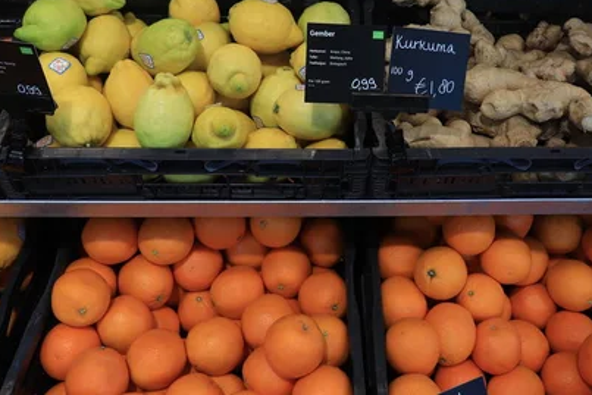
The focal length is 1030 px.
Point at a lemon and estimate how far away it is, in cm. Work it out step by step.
Position in the image: (263, 25)
Opposite edges: (228, 13), (303, 38)
Size in pixels = sqrt((303 - 228)**2 + (38 - 13)**2) = 79 px
True size ~ 9.4 cm
Depth = focal length * true size / size in pixels = 1030 * 9.4 / 79 = 122.6 cm
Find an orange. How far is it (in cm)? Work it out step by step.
Position in the image: (294, 347)
Opposite edges: (287, 378), (301, 314)
Size in pixels = sqrt((301 - 287)**2 + (378 - 314)**2) = 66 px
True size ~ 7.1 cm
Depth = focal length * true size / size in pixels = 1030 * 7.1 / 66 = 110.8 cm
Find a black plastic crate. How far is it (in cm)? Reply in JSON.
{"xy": [539, 160], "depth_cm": 112.8}
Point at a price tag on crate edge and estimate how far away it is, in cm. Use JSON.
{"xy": [6, 74], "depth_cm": 104.3}
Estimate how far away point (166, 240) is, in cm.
123.3
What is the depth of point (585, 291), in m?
1.261
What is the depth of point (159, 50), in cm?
117.9
